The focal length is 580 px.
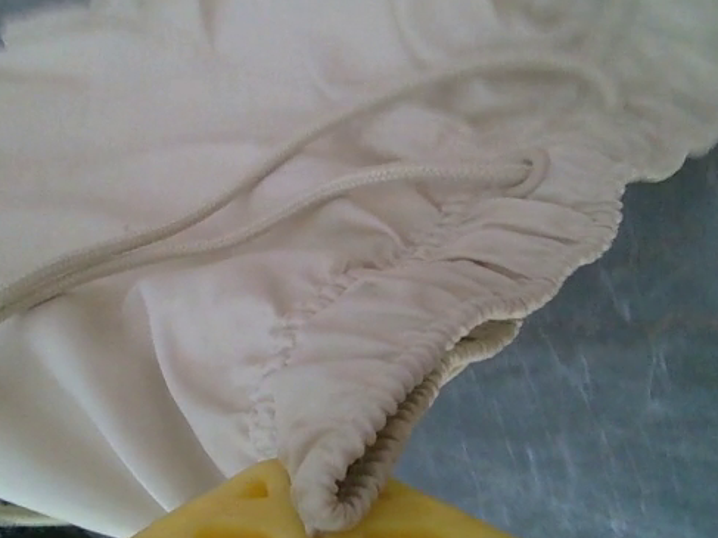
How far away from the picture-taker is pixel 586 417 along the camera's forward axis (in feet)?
0.679

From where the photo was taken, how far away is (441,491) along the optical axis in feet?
0.791

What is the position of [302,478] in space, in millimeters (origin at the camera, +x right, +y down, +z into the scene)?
(-7, 26, 72)

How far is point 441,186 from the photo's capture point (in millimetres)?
178

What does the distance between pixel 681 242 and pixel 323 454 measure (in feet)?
0.527

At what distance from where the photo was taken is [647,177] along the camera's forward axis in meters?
0.176

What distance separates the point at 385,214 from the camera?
0.605 ft

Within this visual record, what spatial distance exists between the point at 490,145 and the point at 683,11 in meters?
0.066

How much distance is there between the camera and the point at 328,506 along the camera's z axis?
0.068 m

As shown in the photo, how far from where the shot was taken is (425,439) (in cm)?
24.5

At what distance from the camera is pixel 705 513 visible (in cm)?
18.7

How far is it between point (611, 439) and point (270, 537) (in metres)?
0.167

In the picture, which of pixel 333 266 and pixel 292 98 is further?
pixel 292 98

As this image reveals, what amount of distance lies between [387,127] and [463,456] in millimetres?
133

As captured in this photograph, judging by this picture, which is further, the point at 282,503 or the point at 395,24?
the point at 395,24

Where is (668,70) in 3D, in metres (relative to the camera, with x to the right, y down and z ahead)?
(0.093, -0.060, 0.179)

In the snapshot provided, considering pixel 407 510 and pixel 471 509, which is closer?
pixel 407 510

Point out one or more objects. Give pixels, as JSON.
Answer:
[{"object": "white drawstring", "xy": [58, 277]}]
